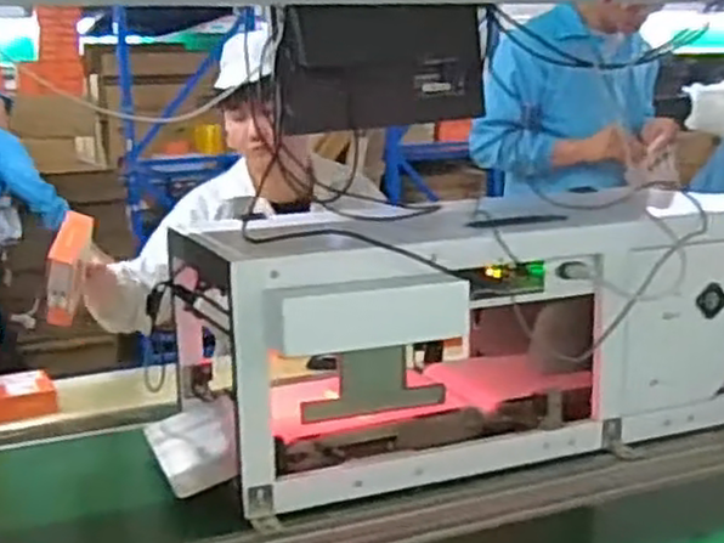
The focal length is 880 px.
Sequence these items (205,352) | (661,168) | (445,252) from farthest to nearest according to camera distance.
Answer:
1. (661,168)
2. (205,352)
3. (445,252)

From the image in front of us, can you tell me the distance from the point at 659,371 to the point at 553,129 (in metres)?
1.089

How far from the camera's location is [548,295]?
1.170m

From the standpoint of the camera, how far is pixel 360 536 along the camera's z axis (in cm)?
105.7

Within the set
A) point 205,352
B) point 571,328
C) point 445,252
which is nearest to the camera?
point 445,252

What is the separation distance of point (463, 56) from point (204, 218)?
24.89 inches

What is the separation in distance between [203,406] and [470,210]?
0.499 metres

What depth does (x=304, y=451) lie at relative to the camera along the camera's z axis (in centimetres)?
111.2

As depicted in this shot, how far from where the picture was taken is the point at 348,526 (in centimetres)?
105.6

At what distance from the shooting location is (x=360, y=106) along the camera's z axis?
4.648 ft

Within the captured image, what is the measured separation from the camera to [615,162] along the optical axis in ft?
7.219

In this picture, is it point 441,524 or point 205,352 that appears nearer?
point 441,524

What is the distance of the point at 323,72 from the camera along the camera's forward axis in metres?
1.378

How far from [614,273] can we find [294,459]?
19.13 inches

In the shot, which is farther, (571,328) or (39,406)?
(39,406)

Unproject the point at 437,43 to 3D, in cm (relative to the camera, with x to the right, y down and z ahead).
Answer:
(12.4, -37.6, 146.4)

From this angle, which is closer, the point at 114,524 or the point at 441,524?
the point at 441,524

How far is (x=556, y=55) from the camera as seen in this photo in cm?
214.9

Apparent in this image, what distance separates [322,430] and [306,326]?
0.773 ft

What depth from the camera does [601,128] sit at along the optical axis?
7.419ft

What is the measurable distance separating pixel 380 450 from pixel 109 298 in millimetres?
702

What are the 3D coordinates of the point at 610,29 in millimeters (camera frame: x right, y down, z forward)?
(616, -601, 2236)

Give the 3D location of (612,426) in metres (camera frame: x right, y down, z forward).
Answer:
(0.346, 0.215, 1.234)
